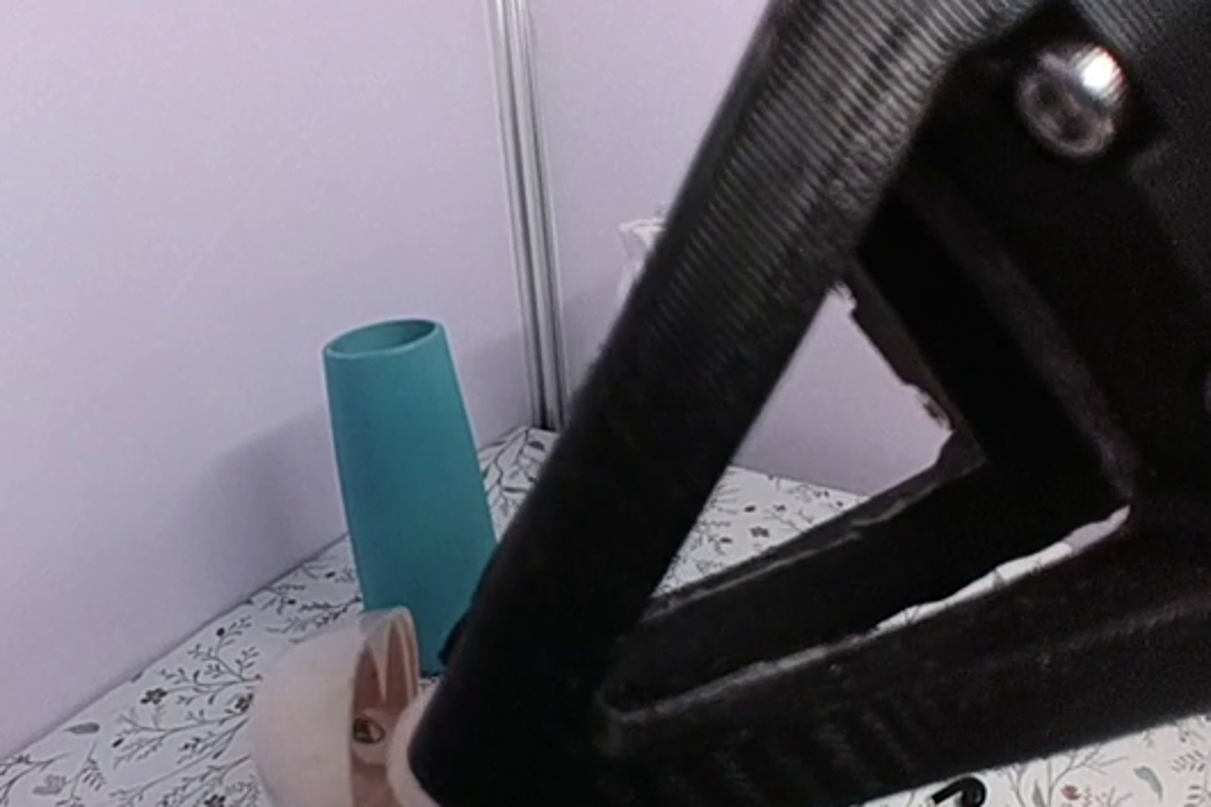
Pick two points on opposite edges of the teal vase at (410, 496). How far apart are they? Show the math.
Physical size ≈ 8.4 cm
Endpoints: (347, 510), (483, 482)
Apparent size = √((483 - 347)² + (510 - 482)²) = 139 px
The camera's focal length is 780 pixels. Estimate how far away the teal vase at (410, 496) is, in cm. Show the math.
Depth = focal length · physical size / apparent size = 780 · 8.4 / 139 = 47.1 cm
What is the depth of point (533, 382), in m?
0.856
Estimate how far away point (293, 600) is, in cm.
59.9
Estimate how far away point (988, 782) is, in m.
0.360
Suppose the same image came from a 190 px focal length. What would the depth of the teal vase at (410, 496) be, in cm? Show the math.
Depth = focal length · physical size / apparent size = 190 · 8.4 / 139 = 11.5 cm
